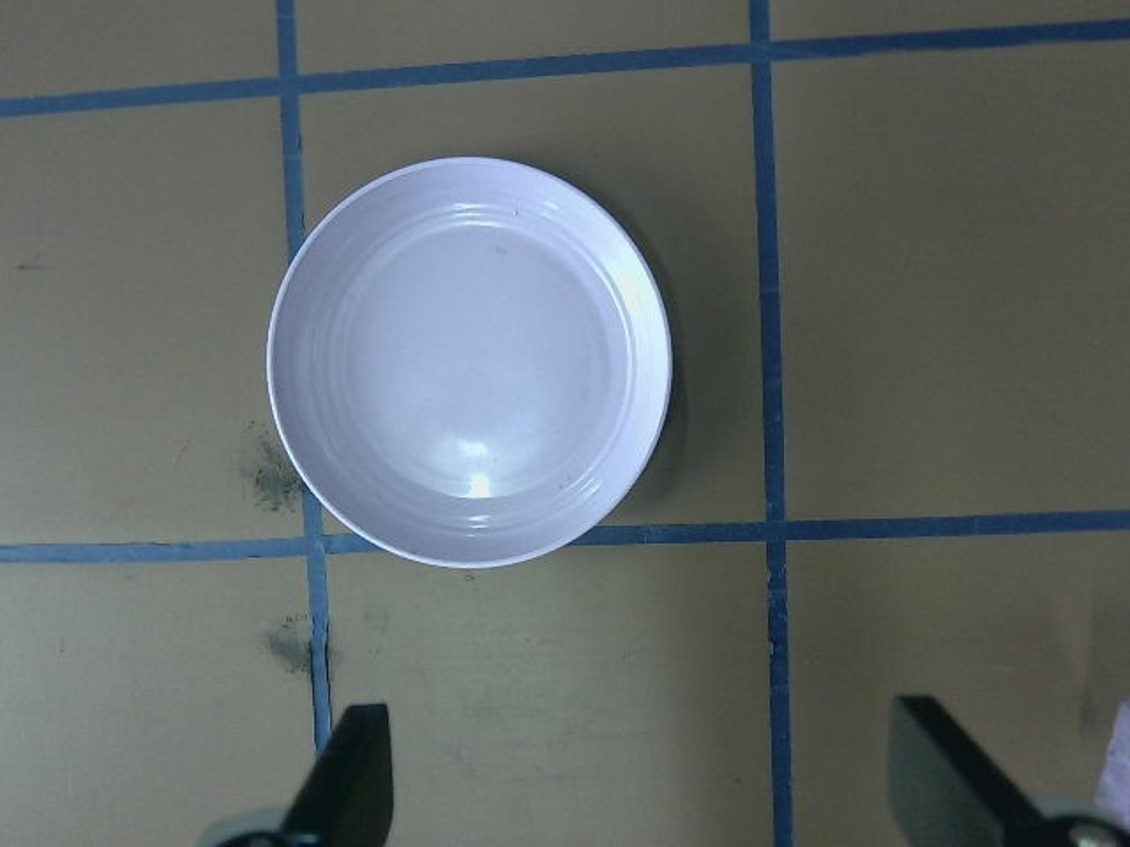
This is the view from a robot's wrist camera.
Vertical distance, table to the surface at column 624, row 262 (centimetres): 1.7
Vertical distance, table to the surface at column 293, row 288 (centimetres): 2.4
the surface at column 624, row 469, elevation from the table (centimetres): 1.9
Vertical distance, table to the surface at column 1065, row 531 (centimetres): 0.0
